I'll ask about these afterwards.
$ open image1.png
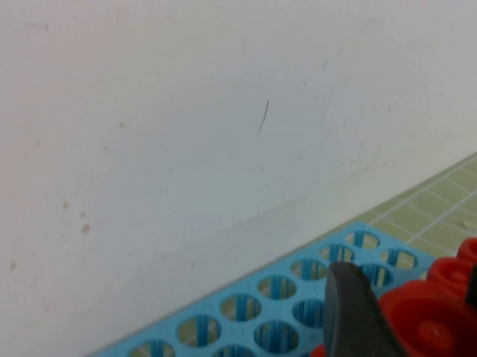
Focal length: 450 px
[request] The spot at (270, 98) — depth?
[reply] I'd say 31.1cm.
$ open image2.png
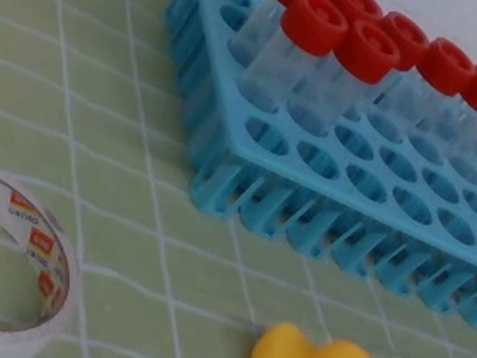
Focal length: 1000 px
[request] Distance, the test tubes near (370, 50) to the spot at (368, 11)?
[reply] Around 4.8cm, point to point.
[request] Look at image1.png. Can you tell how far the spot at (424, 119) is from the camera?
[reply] I'd say 47.7cm.
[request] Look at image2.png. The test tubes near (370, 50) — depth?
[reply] Its depth is about 53.6cm.
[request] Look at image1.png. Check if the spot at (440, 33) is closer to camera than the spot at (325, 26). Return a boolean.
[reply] False
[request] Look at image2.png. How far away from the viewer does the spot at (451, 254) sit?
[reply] Looks like 58.4cm.
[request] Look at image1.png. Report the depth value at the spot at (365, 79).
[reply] Roughly 37.6cm from the viewpoint.
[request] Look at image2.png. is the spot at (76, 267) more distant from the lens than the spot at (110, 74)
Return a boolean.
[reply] False
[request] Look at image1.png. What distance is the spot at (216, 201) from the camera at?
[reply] It's about 31.8cm away.
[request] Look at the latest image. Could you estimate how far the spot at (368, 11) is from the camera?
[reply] It's 57.6cm away.
